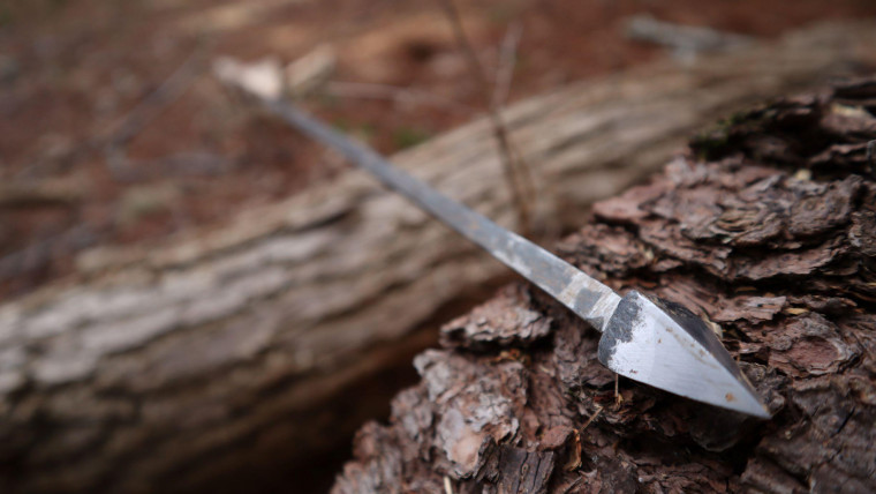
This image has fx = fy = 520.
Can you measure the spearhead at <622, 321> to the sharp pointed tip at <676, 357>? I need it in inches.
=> approximately 0.7 in
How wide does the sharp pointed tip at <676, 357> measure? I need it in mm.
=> approximately 23 mm
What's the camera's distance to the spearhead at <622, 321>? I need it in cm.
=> approximately 15.9 cm
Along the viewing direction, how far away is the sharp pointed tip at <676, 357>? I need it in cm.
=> approximately 14.9 cm
